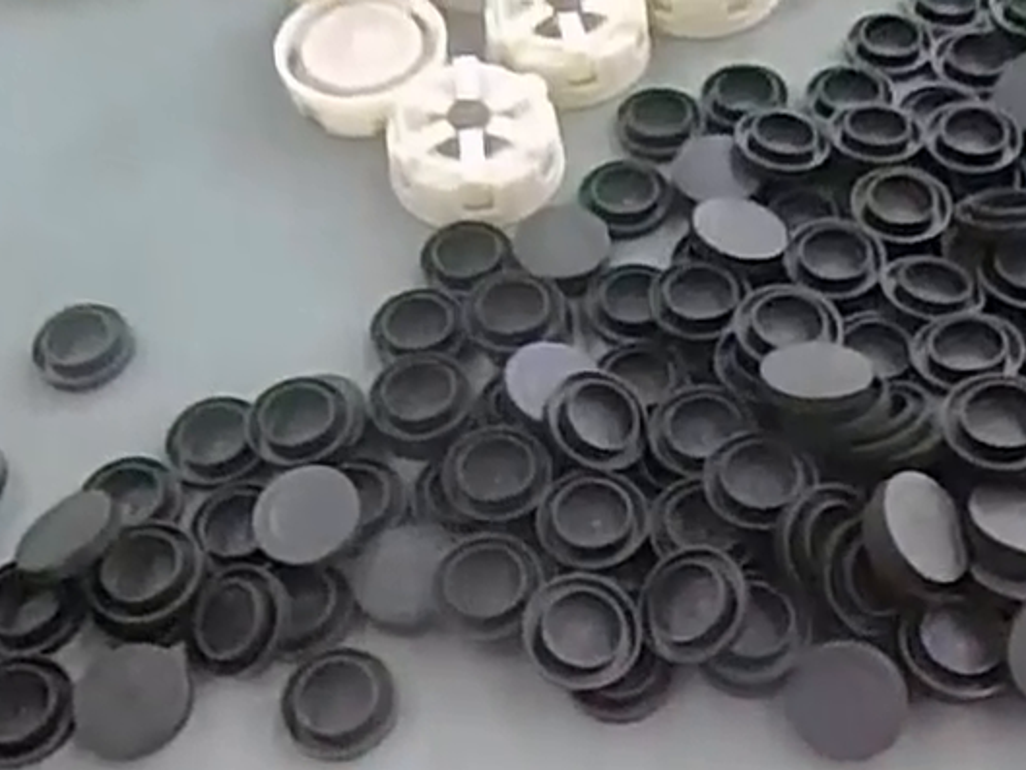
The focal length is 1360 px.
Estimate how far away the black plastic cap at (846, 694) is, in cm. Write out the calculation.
Endpoints: (784, 700), (908, 700)
Real size ≈ 3.5 cm
Size in the image = 908 - 784 = 124 px
Distance from the camera = focal length * real size / size in the image = 1360 * 3.5 / 124 = 38.4 cm
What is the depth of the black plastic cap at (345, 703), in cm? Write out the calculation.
Endpoints: (280, 703), (397, 703)
Real size ≈ 3.3 cm
Size in the image = 397 - 280 = 117 px
Distance from the camera = focal length * real size / size in the image = 1360 * 3.3 / 117 = 38.4 cm
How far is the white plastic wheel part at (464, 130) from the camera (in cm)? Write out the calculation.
Endpoints: (385, 142), (563, 142)
Real size ≈ 6.4 cm
Size in the image = 563 - 385 = 178 px
Distance from the camera = focal length * real size / size in the image = 1360 * 6.4 / 178 = 48.9 cm
